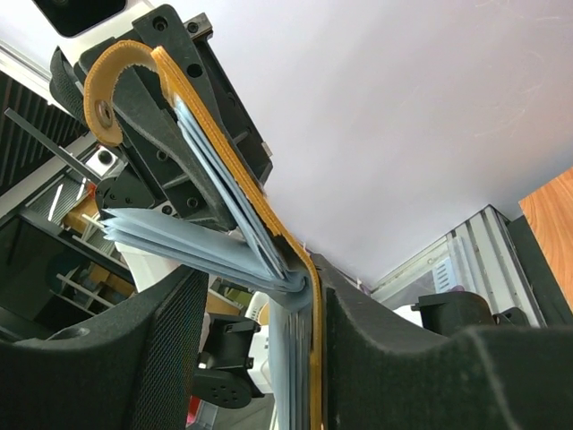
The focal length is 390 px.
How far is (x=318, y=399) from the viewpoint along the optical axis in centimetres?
11.2

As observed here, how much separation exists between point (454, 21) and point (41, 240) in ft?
15.310

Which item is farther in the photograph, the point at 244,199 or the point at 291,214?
the point at 291,214

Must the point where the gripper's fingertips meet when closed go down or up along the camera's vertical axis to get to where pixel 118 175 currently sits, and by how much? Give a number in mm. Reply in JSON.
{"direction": "up", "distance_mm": 49}

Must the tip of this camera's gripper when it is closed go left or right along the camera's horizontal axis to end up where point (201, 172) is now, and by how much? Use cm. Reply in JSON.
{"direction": "left", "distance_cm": 2.3}

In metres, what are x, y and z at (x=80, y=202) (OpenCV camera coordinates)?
(-2.331, -0.136, 4.247)

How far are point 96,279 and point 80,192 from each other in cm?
102.6

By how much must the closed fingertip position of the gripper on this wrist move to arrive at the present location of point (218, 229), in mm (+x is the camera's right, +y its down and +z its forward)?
(-20, -12, 29)

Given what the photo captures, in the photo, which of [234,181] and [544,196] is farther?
[544,196]

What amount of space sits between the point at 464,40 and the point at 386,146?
179 mm

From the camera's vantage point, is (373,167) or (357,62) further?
(373,167)

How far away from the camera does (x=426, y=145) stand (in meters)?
0.607

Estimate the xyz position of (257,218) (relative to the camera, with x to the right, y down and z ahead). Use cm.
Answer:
(-0.8, 0.1, 10.7)

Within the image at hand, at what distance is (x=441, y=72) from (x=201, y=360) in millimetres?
494

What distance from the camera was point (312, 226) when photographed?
0.739 meters

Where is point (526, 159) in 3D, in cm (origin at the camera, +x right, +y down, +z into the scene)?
(36.3, -8.5, 59.0)

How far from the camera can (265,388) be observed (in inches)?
17.07

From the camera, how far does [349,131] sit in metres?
0.613

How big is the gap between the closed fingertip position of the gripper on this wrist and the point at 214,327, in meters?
0.364

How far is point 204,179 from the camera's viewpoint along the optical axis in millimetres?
154

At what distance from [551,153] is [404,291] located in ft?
1.050

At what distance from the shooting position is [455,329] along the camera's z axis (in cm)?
37.2

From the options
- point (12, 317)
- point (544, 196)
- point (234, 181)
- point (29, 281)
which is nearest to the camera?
point (234, 181)

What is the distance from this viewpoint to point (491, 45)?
509 millimetres

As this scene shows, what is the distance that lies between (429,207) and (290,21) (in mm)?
380

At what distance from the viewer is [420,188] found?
0.655 metres

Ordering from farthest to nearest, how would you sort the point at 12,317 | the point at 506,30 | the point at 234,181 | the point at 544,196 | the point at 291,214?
the point at 12,317 → the point at 291,214 → the point at 544,196 → the point at 506,30 → the point at 234,181
